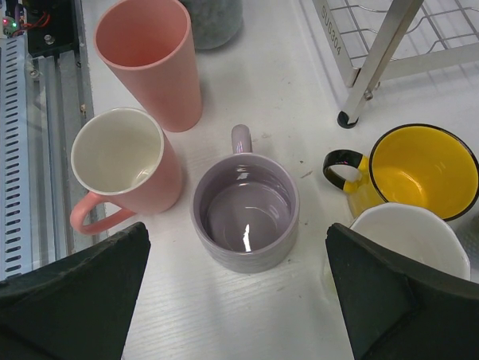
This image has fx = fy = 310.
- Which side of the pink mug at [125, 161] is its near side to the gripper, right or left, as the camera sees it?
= right
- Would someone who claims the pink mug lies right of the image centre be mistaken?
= yes
